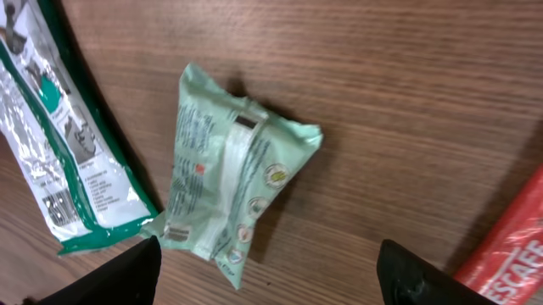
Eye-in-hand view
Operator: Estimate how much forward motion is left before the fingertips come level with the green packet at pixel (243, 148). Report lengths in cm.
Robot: Close to 5.1 centimeters.
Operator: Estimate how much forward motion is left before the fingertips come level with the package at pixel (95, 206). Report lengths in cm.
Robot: Close to 12.3 centimeters.
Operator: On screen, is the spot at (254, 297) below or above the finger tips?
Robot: In the image, the spot at (254, 297) is below the finger tips.
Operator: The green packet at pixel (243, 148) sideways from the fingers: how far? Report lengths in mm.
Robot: 12 millimeters to the left.
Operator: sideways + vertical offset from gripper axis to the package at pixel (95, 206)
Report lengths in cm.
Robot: It's 15.1 centimeters to the left and 7.0 centimeters down in the gripper's frame.
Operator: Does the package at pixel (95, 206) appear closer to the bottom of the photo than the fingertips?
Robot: No.
